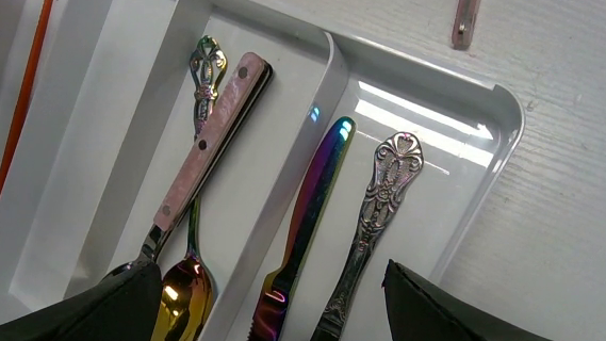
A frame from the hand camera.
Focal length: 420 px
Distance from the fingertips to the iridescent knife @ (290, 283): 10.1 cm.
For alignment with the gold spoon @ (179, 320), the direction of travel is left.
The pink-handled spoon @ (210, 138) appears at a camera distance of 23.6 cm.
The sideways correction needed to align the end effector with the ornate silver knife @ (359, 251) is 4.5 cm to the right.
